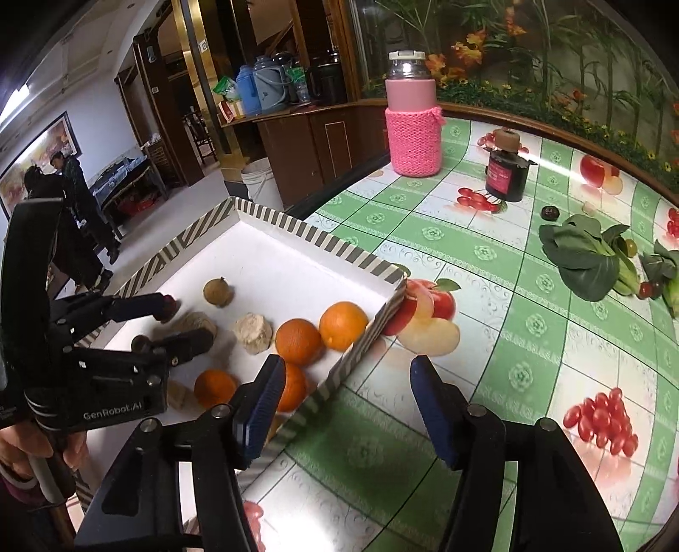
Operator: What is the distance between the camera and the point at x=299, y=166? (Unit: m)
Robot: 1.360 m
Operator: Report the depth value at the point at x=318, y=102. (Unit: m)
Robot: 1.087 m
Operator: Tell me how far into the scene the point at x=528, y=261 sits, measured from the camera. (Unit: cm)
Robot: 21.0 cm
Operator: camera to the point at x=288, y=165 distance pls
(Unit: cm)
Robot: 139.6 cm
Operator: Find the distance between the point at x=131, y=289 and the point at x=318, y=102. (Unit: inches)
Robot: 52.0 in
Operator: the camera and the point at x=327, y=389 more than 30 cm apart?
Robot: no
